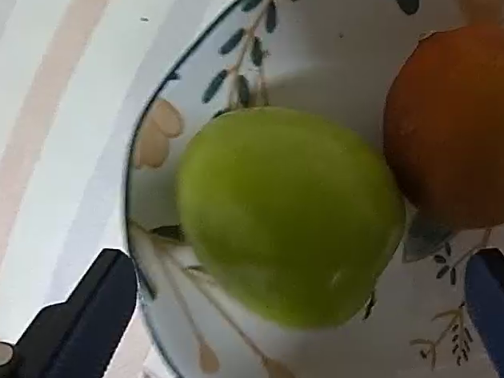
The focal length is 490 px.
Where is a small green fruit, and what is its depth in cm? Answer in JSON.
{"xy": [292, 210], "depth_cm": 11.6}
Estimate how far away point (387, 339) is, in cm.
15.7
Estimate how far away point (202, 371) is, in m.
0.134
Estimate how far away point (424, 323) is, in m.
0.159
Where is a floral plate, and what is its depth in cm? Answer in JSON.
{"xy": [318, 40], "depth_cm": 14.8}
